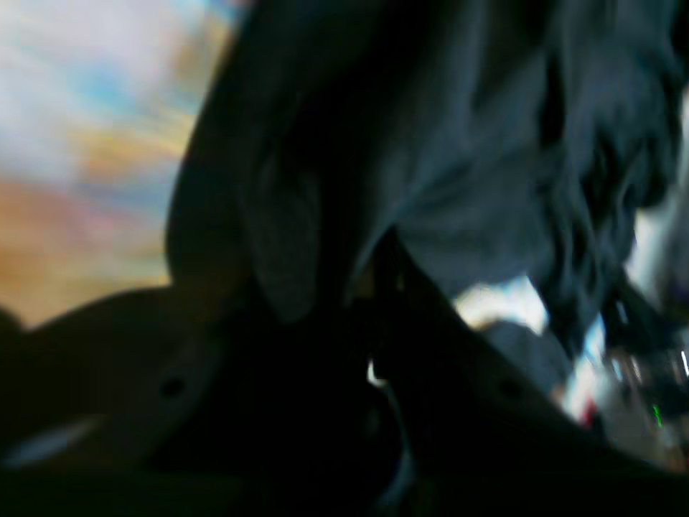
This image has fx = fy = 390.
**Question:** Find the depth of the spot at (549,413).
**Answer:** 6.0cm

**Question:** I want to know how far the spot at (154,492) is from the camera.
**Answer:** 3.8cm

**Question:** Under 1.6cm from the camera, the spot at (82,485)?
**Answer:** no

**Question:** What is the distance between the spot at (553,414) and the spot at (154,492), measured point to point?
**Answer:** 5.5cm

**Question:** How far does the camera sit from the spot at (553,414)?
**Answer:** 5.9cm

